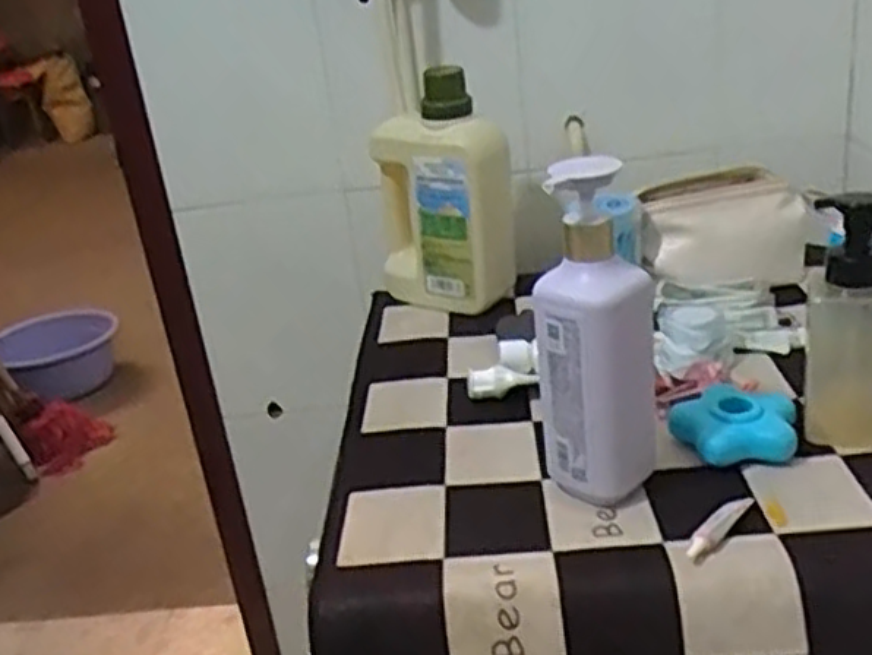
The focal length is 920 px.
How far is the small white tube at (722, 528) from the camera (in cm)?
67.1
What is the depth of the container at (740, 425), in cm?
77.9
